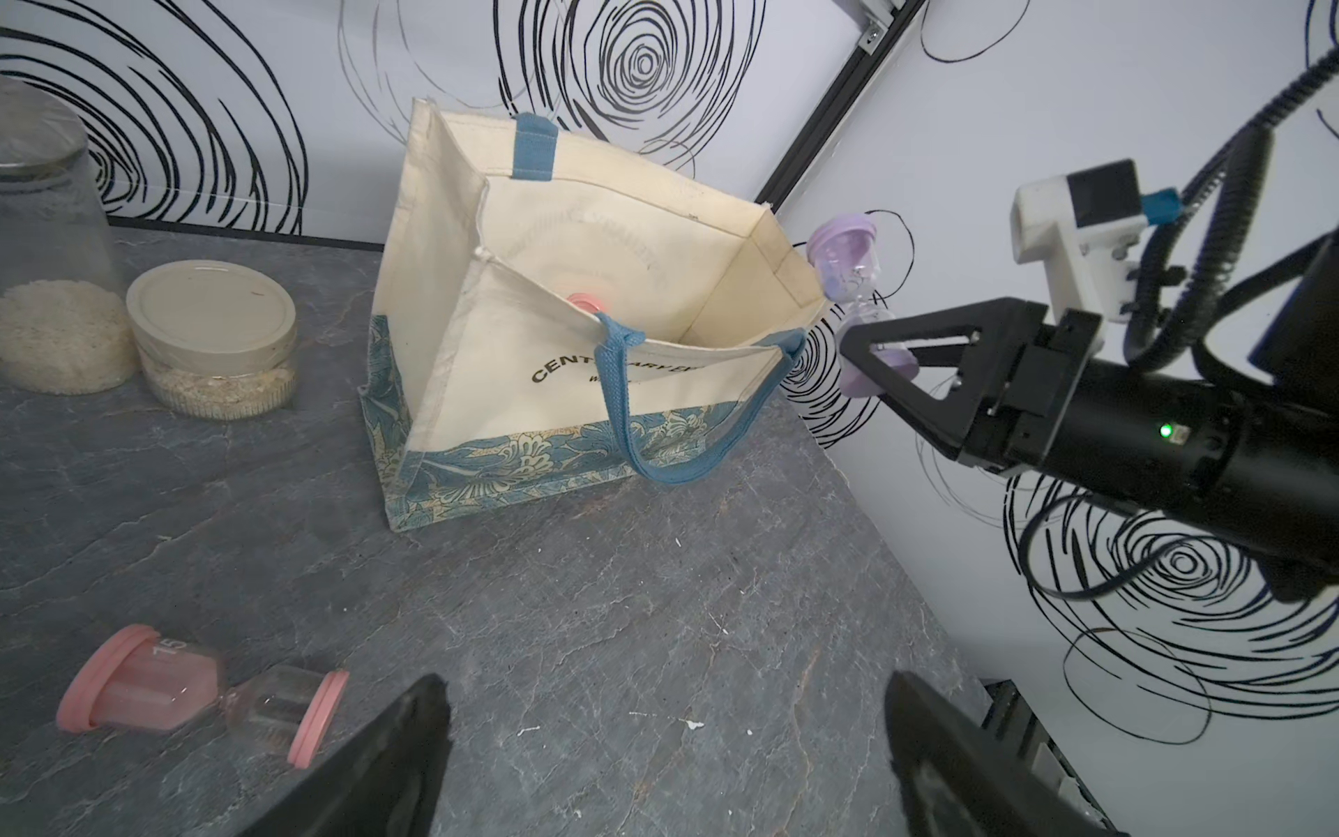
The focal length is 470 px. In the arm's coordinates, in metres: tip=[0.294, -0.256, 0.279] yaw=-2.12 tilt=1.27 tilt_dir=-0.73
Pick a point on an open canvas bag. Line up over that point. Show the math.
Open canvas bag: pixel (508, 348)
Spot straight below the gripper: (423, 818)
Error right in the image ≈ -0.044 m, after correcting for the viewing angle (in raw pixels, the point is right of the landing spot)
Error up in the image ≈ 0.184 m
Image right, in the arm's axes = (cos(yaw), sin(yaw)) = (cos(-2.12), sin(-2.12)) = (-0.522, -0.853)
Image up, in the arm's axes = (-sin(yaw), cos(yaw)) = (0.853, -0.522)
Move = error right × image right + error up × image up = -0.044 × (-0.522, -0.853) + 0.184 × (0.853, -0.522) = (0.180, -0.059) m
New position = tip + move = (0.294, -0.256) + (0.180, -0.059) = (0.474, -0.315) m
Distance to move = √(0.180² + (-0.059)²) = 0.189 m
Lined up already (within 0.02 m)? 0.189 ≥ 0.02, so no
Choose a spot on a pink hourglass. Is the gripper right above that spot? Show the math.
Pink hourglass: pixel (201, 689)
Spot straight below the gripper: (423, 818)
Error right in the image ≈ -0.124 m
Error up in the image ≈ 0.042 m
Image right, in the arm's axes = (cos(yaw), sin(yaw)) = (cos(-2.12), sin(-2.12)) = (-0.522, -0.853)
Image up, in the arm's axes = (-sin(yaw), cos(yaw)) = (0.853, -0.522)
Move = error right × image right + error up × image up = -0.124 × (-0.522, -0.853) + 0.042 × (0.853, -0.522) = (0.101, 0.084) m
New position = tip + move = (0.294, -0.256) + (0.101, 0.084) = (0.395, -0.172) m
Distance to move = √(0.101² + 0.084²) = 0.131 m
Lined up (within 0.02 m)? 0.131 ≥ 0.02, so no
